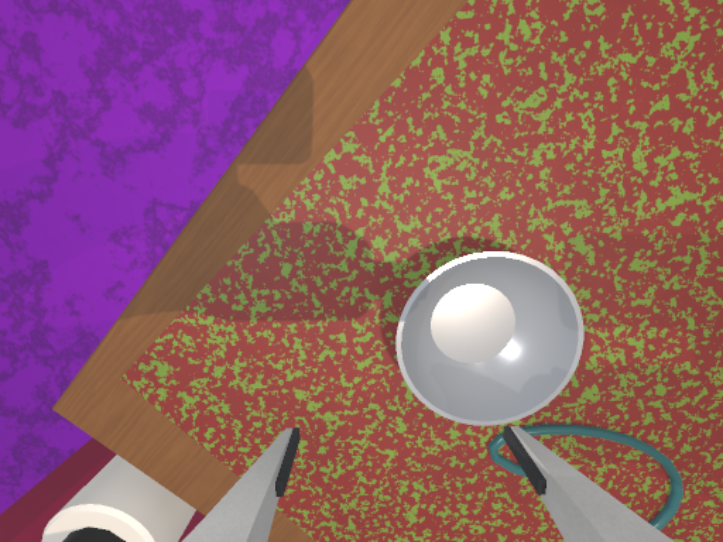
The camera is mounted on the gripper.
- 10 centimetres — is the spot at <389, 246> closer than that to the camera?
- no
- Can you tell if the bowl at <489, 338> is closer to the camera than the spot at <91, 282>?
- yes
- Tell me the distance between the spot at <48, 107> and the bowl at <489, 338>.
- 152.5 centimetres
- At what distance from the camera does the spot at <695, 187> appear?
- 20.2 centimetres
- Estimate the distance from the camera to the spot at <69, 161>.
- 112.1 centimetres
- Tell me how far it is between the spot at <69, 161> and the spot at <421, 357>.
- 143.2 centimetres
